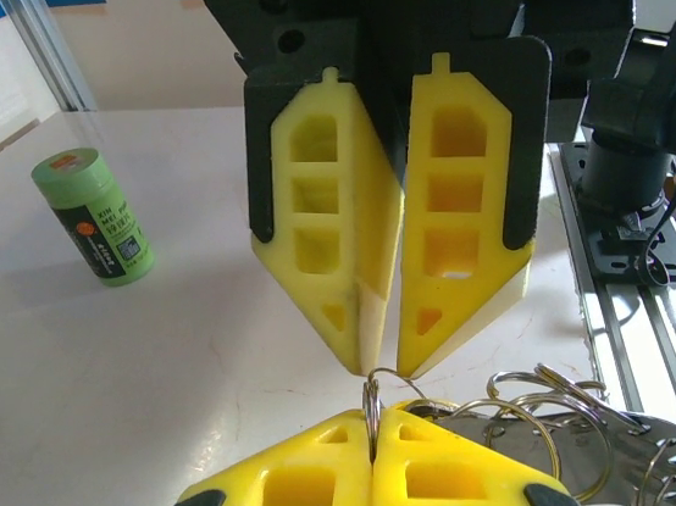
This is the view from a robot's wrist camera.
Q1. Does the left half of the photo contain more or less of the metal strip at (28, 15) than the right half?
A1. more

Q2. Suppose the gripper picks items starting from the bottom of the frame and working up. Which of the metal strip or the green cylinder at (75, 179) does it pick second?
A2. the metal strip

Q3. If the robot turned its wrist camera as little as possible so that the metal strip just slipped out of view, would it turn right or left?
A3. right

Q4. If this were one lens of a stereo pair, which would show the larger disparity between left and right images: the green cylinder at (75, 179) or the metal strip?
A4. the green cylinder

